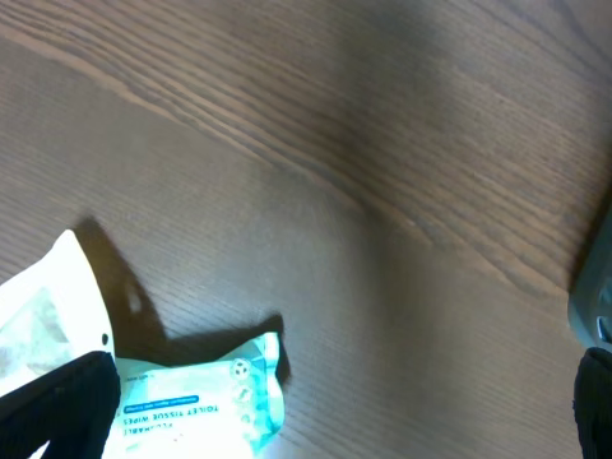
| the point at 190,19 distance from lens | 32.4 centimetres. |
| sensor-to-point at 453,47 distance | 34.3 centimetres. |
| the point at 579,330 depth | 32.8 centimetres. |
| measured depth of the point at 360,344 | 31.9 centimetres. |
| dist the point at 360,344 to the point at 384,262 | 6.7 centimetres. |
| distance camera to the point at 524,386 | 33.0 centimetres. |
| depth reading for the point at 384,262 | 32.5 centimetres. |
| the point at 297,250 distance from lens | 31.9 centimetres. |
